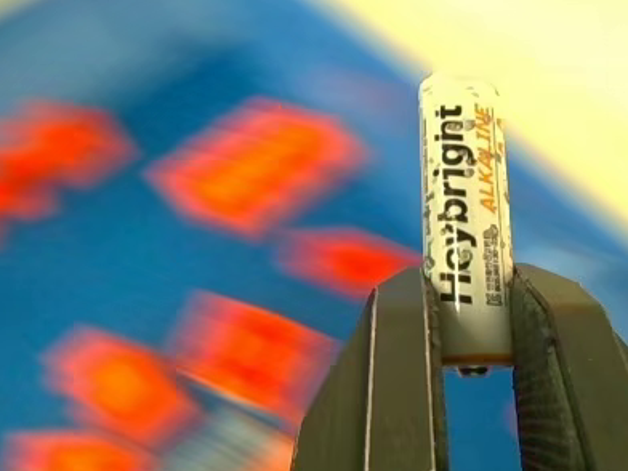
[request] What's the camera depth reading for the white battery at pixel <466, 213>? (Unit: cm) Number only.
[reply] 9.7
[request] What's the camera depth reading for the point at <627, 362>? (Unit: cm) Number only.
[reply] 6.6
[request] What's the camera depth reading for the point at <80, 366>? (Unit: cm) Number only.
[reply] 20.5
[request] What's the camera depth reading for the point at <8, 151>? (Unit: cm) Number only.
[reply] 26.0
